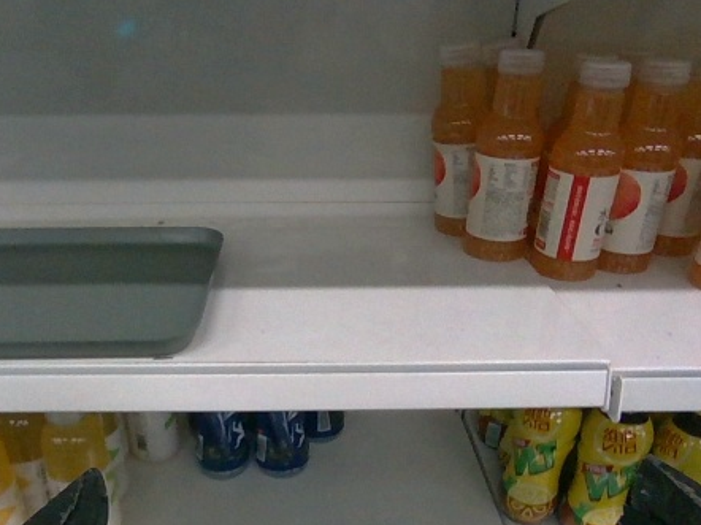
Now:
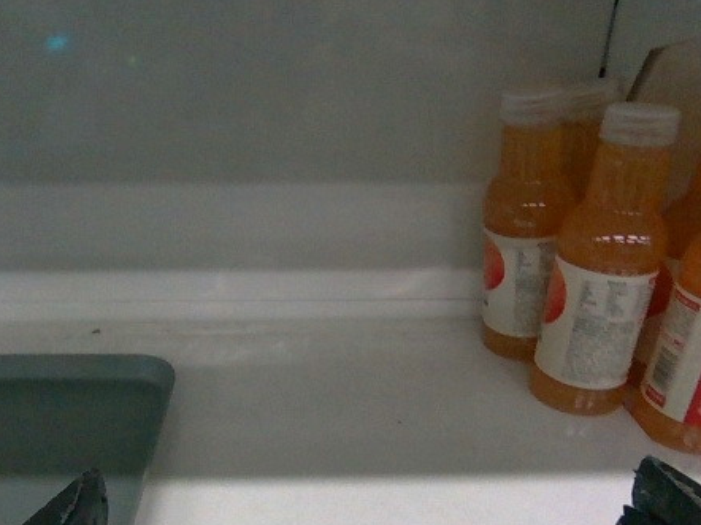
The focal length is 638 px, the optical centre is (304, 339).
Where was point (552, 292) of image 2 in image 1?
[474, 178]
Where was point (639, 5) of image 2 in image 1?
out of view
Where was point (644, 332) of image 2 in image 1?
[533, 203]
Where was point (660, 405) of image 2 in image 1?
[543, 248]
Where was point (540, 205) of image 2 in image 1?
[467, 123]
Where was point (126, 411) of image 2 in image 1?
[190, 257]
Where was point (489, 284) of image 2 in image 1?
[436, 182]
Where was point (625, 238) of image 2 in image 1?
[516, 136]
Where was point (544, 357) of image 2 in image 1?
[470, 223]
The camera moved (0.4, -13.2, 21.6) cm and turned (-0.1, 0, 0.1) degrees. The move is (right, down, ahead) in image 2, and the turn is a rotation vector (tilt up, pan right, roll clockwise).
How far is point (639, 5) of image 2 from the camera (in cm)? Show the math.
Same point in image 1: out of view, so can't triangulate
Depth: about 41.8 cm
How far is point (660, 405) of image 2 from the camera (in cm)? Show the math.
Same point in image 1: (543, 248)
Lens distortion: small
Without the rotation = (543, 248) rotated by (0.1, 0, -0.1) degrees = (543, 246)
Disparity in y = 246 - 405 = -159 px
Pixels from centre = 246 - 339 = -93 px
Depth = (focal length * move down - pixels from centre * move ahead) / disparity = (638 * (-13.2) - (-93) * 21.6) / (-159) = (-8421.6 - (-2008.8)) / (-159) = -6412.8 / (-159) = 40.3 cm
